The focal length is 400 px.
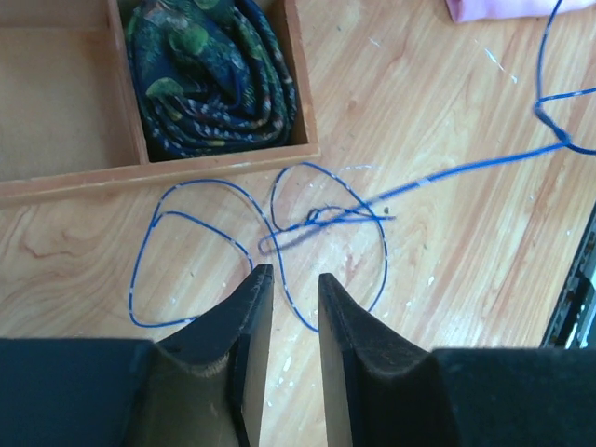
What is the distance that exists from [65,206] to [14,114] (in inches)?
1.98

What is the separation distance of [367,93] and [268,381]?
0.204 metres

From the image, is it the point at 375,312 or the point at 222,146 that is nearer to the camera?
the point at 222,146

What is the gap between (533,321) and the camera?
1.141 ft

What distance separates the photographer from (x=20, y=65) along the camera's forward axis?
198 millimetres

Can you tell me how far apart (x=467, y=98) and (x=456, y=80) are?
0.017 meters

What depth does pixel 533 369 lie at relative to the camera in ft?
0.110

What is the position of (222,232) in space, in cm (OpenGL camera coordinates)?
(-4.5, -0.5, -24.0)

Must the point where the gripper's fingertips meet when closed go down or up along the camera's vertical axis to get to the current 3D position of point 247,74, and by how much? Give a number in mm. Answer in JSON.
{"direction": "up", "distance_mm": 90}

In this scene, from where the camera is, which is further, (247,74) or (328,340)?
(247,74)

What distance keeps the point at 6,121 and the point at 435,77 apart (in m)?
0.279

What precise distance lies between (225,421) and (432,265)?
0.268m

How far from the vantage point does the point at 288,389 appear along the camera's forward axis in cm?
25.7

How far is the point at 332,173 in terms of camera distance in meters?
0.271

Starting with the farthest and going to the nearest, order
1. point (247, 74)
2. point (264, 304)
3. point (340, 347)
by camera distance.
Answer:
point (247, 74), point (264, 304), point (340, 347)

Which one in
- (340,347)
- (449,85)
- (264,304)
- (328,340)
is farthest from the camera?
(449,85)

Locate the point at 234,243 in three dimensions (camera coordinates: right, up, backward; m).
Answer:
(-0.039, -0.012, -0.244)

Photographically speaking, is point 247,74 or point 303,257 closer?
point 247,74

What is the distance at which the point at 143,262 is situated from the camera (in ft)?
0.733

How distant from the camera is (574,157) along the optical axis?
372mm

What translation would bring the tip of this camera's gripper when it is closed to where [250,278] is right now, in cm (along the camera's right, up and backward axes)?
(-1.4, 0.2, 1.9)

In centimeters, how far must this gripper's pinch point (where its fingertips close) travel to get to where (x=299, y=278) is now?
11.3

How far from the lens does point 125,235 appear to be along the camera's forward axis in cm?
22.0

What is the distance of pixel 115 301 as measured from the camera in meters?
0.217

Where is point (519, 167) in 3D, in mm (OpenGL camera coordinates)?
(189, 48, -343)

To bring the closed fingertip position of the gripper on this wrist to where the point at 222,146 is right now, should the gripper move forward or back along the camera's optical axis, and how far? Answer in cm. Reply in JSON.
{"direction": "forward", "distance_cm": 5.0}

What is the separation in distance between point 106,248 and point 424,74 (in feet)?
0.822
